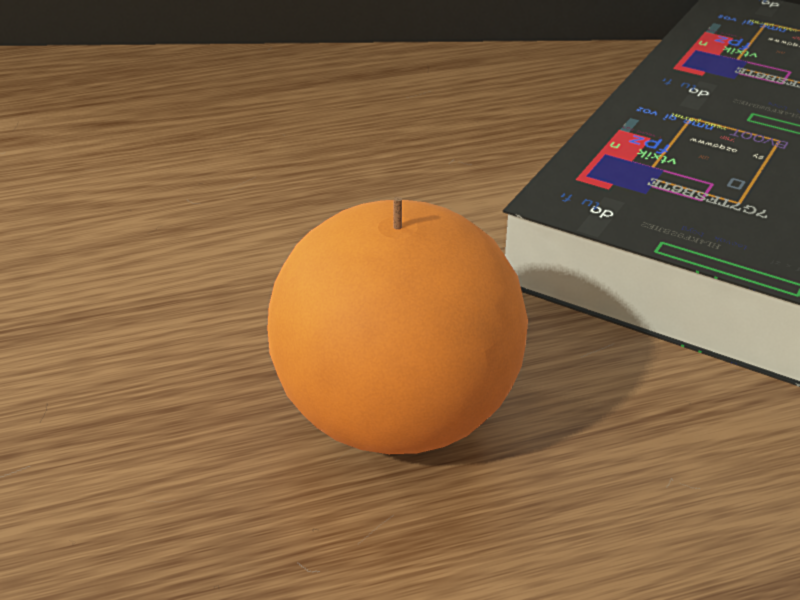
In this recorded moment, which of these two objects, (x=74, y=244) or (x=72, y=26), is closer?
(x=74, y=244)

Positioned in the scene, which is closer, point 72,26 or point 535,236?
point 535,236

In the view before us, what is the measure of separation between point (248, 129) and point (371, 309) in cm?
24.3

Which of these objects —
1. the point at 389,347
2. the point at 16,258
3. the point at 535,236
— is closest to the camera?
the point at 389,347

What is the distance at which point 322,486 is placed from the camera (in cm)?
36.4

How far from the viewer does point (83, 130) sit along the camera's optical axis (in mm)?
545

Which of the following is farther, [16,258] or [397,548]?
[16,258]

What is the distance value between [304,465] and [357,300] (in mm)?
71

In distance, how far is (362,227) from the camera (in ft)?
1.133

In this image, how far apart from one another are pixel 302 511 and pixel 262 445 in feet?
0.107

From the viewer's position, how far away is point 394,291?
1.077ft

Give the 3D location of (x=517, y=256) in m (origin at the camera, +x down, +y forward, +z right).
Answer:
(-0.017, 0.439, 0.045)

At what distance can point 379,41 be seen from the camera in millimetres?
622

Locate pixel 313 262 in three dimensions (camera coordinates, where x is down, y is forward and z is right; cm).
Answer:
(-1.1, 34.2, -2.6)

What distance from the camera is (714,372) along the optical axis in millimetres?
408

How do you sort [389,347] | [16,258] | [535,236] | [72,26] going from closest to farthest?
[389,347]
[535,236]
[16,258]
[72,26]

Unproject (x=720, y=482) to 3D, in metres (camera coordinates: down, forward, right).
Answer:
(0.059, 0.366, 0.103)

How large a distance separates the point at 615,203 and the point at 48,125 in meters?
0.281

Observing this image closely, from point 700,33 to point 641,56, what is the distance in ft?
0.199

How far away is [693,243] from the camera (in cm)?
41.1

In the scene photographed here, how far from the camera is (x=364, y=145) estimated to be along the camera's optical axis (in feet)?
1.753

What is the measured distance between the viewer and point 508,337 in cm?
34.3

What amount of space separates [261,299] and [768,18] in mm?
302
